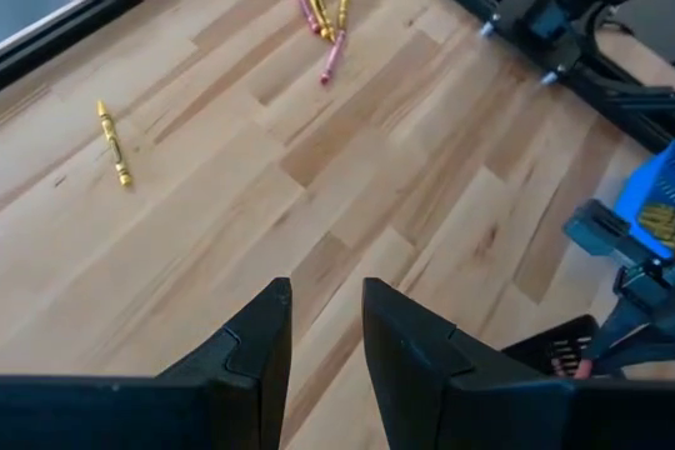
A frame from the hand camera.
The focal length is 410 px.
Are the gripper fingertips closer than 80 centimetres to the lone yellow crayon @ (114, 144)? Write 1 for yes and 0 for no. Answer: 1
